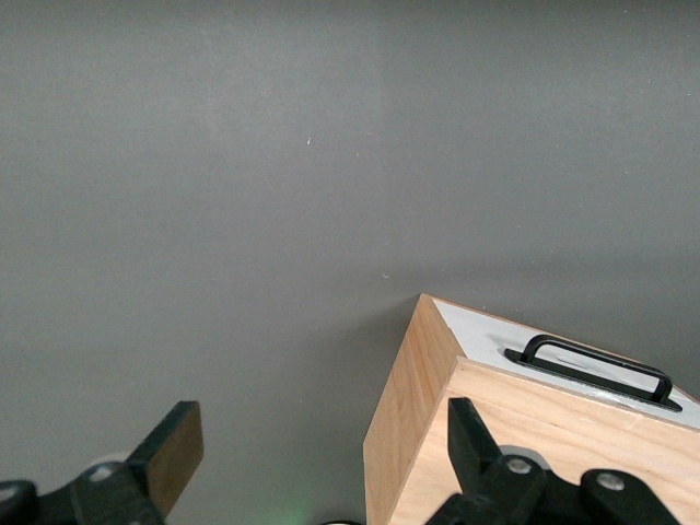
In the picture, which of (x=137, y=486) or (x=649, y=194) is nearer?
(x=137, y=486)

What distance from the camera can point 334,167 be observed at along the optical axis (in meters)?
0.550

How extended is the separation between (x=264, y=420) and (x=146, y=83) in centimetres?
49.0

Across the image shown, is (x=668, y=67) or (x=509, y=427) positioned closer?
(x=509, y=427)

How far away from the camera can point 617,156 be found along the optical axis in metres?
0.551

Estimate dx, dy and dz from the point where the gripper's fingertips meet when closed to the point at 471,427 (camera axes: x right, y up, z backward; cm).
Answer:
(4.6, 1.4, 3.7)

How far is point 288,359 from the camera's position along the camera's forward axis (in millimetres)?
615

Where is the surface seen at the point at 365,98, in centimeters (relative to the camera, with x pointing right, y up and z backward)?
(1.6, 21.1, -53.0)

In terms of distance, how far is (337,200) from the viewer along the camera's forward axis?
22.05 inches

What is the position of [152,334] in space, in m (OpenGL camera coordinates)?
(-0.287, -0.096, -0.603)

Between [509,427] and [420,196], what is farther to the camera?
[420,196]

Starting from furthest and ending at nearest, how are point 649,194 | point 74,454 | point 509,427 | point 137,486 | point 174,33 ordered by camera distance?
point 74,454
point 649,194
point 174,33
point 509,427
point 137,486

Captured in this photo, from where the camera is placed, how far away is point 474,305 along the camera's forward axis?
597 millimetres

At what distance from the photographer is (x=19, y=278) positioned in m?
0.580

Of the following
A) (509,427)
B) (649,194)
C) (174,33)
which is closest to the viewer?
(509,427)

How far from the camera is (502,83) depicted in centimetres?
52.8

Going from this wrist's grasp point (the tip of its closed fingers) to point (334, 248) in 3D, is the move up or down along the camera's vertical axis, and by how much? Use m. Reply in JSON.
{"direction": "up", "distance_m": 0.087}

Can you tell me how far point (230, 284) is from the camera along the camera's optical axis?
58.6 centimetres

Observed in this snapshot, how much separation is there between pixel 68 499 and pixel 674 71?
0.702m

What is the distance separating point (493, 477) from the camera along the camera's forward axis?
0.103 meters

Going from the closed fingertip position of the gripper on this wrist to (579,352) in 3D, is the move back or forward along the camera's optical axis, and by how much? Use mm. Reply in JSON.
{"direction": "forward", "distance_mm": 260}

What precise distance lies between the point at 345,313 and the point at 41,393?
1.539 feet

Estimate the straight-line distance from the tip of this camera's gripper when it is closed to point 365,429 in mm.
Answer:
515

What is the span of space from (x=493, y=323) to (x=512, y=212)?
0.150m

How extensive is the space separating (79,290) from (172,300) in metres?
0.129

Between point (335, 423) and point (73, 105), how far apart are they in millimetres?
558

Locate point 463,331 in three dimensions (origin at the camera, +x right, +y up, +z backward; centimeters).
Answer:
(12.3, -7.3, -47.6)
